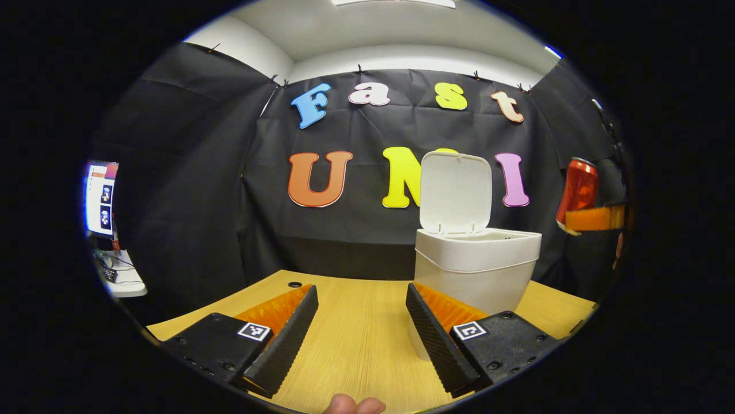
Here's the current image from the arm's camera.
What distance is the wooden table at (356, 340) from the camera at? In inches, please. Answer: Its depth is about 12 inches.
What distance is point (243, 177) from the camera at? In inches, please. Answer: Its depth is about 29 inches.
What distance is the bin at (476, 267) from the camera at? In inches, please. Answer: Its depth is about 7 inches.
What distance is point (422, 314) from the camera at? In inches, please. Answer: Its depth is about 4 inches.
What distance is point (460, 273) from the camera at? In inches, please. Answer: Its depth is about 7 inches.
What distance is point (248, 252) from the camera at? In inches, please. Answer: Its depth is about 29 inches.
